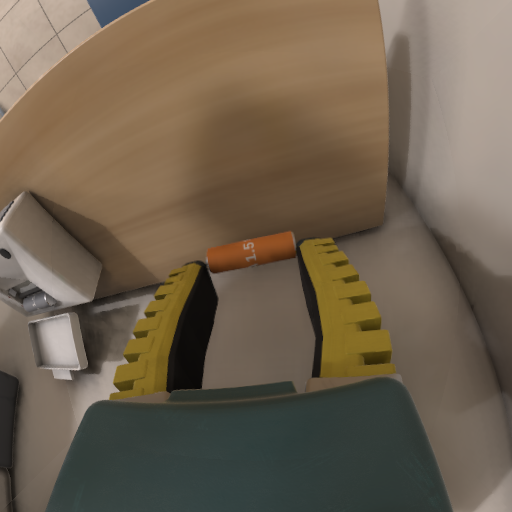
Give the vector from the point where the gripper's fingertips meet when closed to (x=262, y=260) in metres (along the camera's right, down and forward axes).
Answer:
(0.004, -0.009, -0.005)

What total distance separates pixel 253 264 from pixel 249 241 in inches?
0.48

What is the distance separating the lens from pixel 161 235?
0.190 metres

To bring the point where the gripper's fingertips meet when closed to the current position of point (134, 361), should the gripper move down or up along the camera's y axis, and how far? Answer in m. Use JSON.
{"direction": "down", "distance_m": 0.027}

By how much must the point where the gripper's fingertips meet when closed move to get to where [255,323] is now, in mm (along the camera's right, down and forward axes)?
(0, 39, 51)

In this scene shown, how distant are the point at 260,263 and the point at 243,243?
0.54 inches

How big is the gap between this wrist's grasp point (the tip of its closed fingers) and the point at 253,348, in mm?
68

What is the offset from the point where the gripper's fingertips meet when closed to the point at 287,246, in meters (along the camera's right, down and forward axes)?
(0.017, -0.016, -0.008)

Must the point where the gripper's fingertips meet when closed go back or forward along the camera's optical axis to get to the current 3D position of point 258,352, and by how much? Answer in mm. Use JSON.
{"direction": "forward", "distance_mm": 37}

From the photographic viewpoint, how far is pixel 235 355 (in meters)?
0.180

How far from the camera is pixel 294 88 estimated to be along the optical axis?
4.50 inches

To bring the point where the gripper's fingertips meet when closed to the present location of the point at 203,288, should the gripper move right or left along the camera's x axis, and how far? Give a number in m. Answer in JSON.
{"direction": "left", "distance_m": 0.026}

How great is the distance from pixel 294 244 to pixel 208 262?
0.151 feet

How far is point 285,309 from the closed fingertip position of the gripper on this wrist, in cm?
6.3

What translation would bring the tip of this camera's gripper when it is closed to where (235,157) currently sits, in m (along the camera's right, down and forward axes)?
(-0.011, -0.070, 0.006)

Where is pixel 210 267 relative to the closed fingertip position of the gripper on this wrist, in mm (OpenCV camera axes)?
(-23, -6, -3)

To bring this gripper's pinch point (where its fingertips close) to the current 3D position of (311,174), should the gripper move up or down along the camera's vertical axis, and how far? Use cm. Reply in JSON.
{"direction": "up", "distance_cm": 6.4}

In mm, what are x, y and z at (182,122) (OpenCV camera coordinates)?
(-40, -72, 124)

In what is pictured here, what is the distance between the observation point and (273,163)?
0.496ft

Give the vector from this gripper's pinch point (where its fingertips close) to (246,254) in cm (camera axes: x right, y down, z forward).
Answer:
(-0.4, -1.2, -0.6)
